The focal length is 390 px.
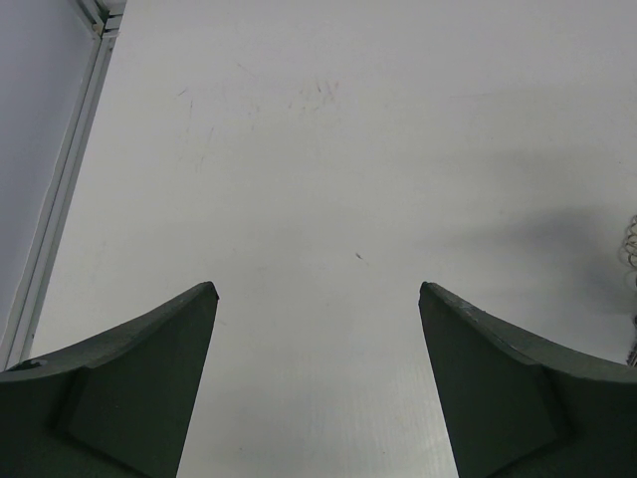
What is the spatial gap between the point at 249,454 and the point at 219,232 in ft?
0.617

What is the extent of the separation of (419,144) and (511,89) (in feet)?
0.389

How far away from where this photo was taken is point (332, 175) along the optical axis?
0.376 metres

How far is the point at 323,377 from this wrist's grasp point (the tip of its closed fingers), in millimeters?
177

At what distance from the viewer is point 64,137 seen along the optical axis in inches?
19.71

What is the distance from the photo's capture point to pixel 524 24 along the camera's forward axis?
433 millimetres

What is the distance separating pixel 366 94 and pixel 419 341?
0.259 metres

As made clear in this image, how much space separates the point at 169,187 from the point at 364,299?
223 mm

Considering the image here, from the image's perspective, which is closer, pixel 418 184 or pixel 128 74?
pixel 418 184

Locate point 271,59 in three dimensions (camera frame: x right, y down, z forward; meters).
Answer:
(-0.057, -0.214, 0.448)

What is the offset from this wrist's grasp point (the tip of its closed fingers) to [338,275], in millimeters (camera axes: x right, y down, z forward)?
(17, 9, 186)

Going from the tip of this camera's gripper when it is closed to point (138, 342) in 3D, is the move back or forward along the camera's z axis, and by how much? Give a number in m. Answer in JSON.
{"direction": "back", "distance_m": 0.062}

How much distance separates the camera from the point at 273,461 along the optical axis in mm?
285

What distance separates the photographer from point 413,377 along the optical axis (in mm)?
297

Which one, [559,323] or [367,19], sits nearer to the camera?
[559,323]

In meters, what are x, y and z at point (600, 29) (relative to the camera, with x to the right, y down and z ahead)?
(0.303, -0.233, 0.419)

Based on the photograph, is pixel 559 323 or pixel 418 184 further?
pixel 418 184

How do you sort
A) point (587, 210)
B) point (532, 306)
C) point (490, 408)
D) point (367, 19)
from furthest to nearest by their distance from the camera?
point (367, 19) > point (587, 210) > point (532, 306) > point (490, 408)

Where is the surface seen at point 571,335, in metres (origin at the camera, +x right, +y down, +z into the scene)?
(0.193, 0.069, 0.297)

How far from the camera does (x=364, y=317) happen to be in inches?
12.57

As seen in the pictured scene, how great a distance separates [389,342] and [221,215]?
19.2 cm

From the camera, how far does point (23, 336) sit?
0.382 m

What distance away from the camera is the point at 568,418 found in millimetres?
60

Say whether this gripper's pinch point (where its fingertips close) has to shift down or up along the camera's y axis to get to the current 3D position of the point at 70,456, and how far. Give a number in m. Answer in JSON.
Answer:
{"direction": "down", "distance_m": 0.019}

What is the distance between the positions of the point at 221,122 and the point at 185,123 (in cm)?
4.0

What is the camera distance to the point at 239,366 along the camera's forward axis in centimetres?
31.4

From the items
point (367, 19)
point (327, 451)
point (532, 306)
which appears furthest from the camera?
point (367, 19)
